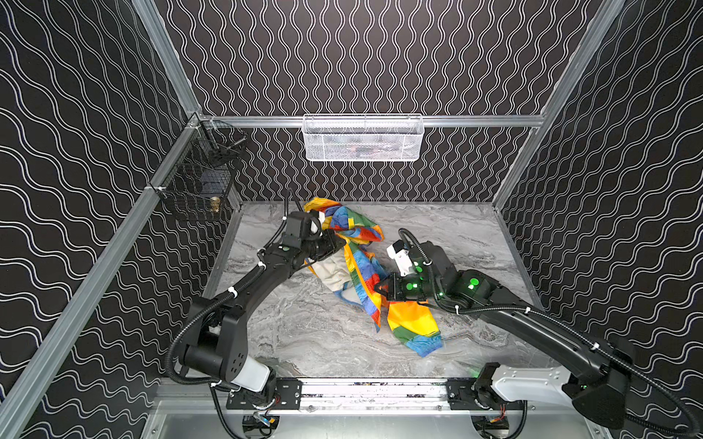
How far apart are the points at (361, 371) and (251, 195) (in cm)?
86.6
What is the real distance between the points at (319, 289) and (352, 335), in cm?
19.9
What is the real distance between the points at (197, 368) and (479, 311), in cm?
48.5
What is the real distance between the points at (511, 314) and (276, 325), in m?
0.69
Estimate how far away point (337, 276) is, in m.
0.95
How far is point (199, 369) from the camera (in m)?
0.44
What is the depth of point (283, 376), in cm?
79.0
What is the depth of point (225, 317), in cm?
44.0
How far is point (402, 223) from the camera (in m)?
1.15
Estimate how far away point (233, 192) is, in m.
1.18
